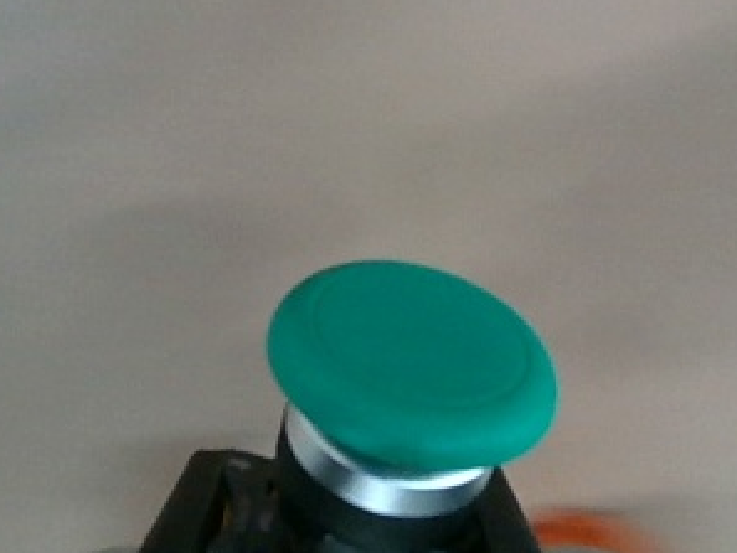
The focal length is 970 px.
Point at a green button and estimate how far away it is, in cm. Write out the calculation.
Location: (415, 370)
Endpoints: (269, 331), (555, 403)
Apparent size = sqrt((555 - 269)**2 + (403 - 331)**2) = 295 px
True size ~ 3.9 cm
Depth = focal length * true size / apparent size = 970 * 3.9 / 295 = 12.8 cm
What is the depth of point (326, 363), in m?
0.124
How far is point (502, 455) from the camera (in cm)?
12.1
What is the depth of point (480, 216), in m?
0.223
